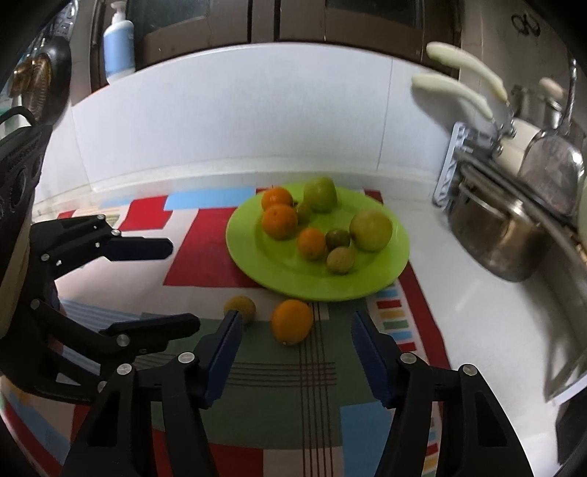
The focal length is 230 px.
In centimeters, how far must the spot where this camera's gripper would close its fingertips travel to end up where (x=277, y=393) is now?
7.3

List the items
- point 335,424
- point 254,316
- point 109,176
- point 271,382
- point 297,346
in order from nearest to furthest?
point 335,424
point 271,382
point 297,346
point 254,316
point 109,176

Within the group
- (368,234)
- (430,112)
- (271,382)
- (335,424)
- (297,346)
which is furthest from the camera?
(430,112)

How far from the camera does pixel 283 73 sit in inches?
9.70

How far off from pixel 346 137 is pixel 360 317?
0.995 ft

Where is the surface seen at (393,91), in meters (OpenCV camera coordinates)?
(0.149, -0.248, 0.259)

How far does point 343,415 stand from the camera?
13.2 cm

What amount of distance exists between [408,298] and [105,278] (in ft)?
1.206

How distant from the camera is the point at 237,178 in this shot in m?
0.343

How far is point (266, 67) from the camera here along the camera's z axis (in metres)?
0.238

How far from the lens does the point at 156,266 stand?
23.8cm

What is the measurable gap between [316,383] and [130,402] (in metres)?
0.138

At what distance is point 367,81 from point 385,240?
0.792ft

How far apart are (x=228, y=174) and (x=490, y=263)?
0.425 metres

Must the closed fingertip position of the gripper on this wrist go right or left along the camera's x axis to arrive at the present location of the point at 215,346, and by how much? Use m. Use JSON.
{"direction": "left", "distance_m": 0.035}

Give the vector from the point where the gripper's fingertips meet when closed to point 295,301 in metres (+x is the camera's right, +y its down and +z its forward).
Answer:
(-0.002, 0.003, 0.050)

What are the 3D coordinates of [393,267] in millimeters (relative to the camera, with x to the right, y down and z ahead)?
(101, 16, 221)

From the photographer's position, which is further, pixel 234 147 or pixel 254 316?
pixel 234 147

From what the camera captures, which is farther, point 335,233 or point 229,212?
point 229,212

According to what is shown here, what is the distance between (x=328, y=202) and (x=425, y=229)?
0.537 ft

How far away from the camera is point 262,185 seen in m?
0.353

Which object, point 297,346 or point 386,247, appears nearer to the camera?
point 297,346

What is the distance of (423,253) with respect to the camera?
27.0 cm

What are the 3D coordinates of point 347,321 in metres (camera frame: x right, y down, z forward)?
(0.046, 0.063, 0.194)

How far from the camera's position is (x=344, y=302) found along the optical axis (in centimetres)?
21.1

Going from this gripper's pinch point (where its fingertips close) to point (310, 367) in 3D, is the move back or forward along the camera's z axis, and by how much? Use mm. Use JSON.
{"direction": "forward", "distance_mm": 33}

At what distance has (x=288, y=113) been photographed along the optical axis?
29.0 centimetres
